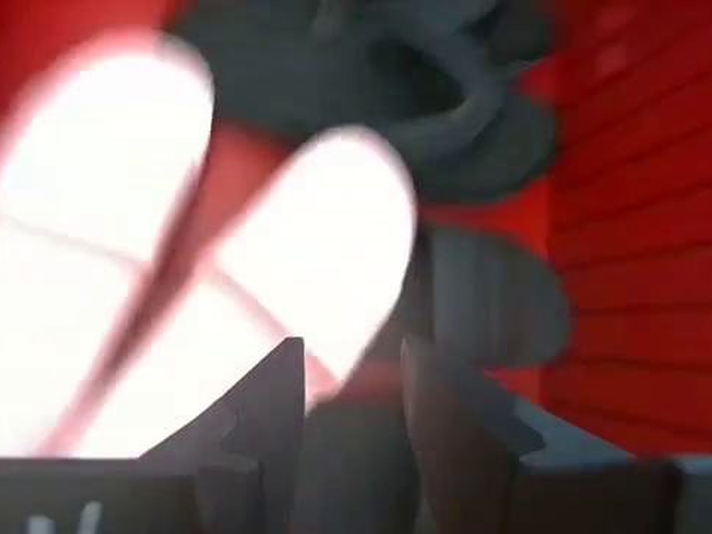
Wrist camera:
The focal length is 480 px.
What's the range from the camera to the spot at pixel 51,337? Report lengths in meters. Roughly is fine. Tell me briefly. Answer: Around 0.21 m.
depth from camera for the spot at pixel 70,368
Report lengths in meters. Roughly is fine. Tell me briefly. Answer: Its depth is about 0.22 m.
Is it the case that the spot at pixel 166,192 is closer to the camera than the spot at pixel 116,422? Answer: no
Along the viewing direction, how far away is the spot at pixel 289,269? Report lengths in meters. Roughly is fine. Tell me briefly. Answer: It's roughly 0.24 m from the lens.
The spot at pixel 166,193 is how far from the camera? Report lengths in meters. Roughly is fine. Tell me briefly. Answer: Depth: 0.25 m.
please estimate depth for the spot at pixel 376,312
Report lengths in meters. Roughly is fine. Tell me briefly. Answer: That's 0.25 m.
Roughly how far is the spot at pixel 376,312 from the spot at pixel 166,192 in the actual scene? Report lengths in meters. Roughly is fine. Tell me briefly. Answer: Roughly 0.13 m in a straight line.
